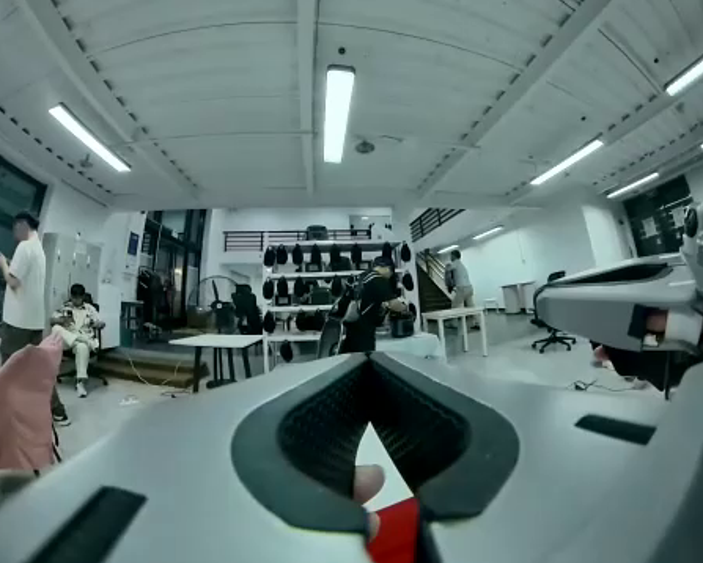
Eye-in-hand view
> Which is farther from the spot the photo was taken from, the surface at (285,118) or the surface at (401,227)?
The surface at (401,227)
> please estimate depth for the surface at (489,114)
Roughly 6.1 feet
> Please give distance of the surface at (489,114) from the surface at (285,118).
Roughly 7.2 feet
> From where the camera is, is the surface at (464,77) the more distant one compared to the surface at (562,123)?
No
> How far back from the lens is the surface at (386,167)?
Roughly 10.2 feet
> The surface at (186,153) — depth?
Roughly 7.9 feet
> Using depth, how far is the surface at (186,153) from the surface at (386,167)?
Roughly 8.9 feet
